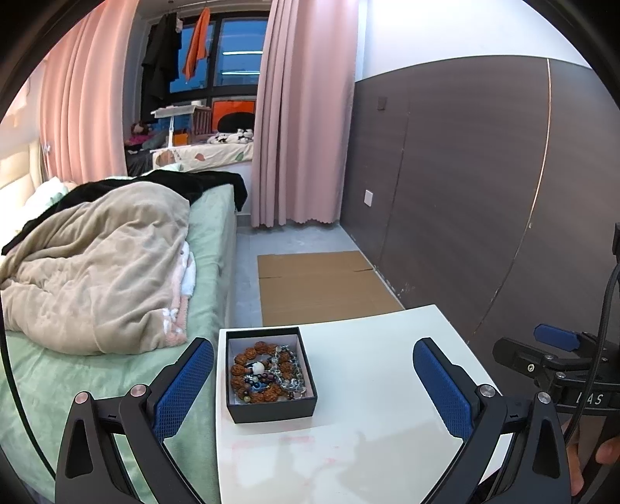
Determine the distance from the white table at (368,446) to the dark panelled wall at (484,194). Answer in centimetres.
Around 80 centimetres, point to point.
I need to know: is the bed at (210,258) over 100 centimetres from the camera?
no
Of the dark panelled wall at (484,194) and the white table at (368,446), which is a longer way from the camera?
The dark panelled wall is the farther one.
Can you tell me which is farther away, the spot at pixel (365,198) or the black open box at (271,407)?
I think the spot at pixel (365,198).
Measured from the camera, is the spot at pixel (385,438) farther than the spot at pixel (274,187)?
no
